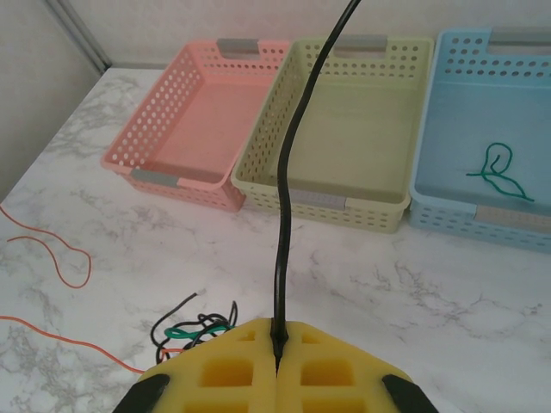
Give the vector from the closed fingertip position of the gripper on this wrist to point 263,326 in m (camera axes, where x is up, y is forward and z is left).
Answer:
(0.006, -0.008, 0.004)

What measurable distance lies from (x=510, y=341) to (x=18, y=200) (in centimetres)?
77.1

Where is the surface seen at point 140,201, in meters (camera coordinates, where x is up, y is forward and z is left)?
(0.012, 0.546, 0.217)

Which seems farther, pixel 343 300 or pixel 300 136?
pixel 300 136

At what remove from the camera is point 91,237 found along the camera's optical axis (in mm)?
529

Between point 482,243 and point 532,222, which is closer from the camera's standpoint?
point 532,222

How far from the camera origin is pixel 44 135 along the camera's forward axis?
0.74 m

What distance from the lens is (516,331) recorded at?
34.1cm

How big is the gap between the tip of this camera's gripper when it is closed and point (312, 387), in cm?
3.4

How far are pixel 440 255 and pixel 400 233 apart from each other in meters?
0.05

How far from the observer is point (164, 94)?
0.58 m

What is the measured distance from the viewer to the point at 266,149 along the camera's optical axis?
1.615ft

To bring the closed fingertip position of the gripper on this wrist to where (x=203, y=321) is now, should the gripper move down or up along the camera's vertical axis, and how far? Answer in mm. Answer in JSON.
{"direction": "down", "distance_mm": 100}

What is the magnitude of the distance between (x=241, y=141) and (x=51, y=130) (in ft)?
1.59

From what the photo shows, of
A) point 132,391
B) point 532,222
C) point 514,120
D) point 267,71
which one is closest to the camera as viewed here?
point 132,391

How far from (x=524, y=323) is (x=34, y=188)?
0.77 meters

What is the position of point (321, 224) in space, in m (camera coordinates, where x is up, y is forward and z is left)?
(-0.021, 0.452, -0.061)

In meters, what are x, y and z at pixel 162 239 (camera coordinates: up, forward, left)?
(-0.045, 0.498, 0.166)

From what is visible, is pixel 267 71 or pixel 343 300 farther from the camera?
pixel 267 71

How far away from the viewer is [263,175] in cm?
49.3

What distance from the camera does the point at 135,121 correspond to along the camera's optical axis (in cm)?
53.3

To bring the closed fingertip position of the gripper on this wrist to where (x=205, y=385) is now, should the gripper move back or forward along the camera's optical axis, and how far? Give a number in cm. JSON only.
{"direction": "back", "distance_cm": 2.5}

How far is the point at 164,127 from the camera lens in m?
0.59

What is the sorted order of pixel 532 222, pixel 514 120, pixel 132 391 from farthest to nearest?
1. pixel 514 120
2. pixel 532 222
3. pixel 132 391

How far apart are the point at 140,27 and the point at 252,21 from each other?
26.3cm

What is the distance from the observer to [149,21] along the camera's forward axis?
675 millimetres

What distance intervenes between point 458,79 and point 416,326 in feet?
1.24
